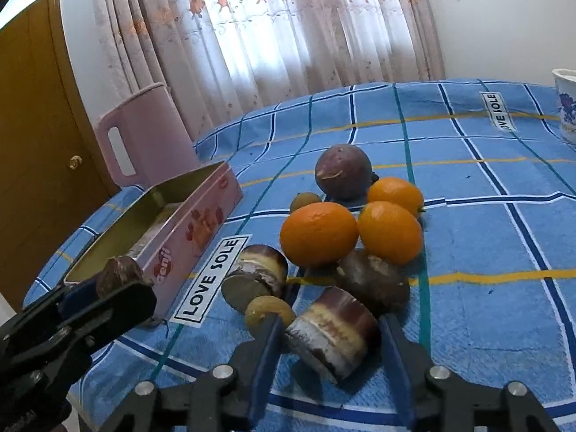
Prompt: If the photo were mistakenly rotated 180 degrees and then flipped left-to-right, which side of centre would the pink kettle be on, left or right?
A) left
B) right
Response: A) left

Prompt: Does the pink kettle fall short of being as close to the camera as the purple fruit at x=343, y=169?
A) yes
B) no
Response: A) yes

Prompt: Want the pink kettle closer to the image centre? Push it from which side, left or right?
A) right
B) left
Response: B) left

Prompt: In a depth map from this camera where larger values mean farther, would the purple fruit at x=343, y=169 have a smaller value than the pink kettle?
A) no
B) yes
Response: B) yes

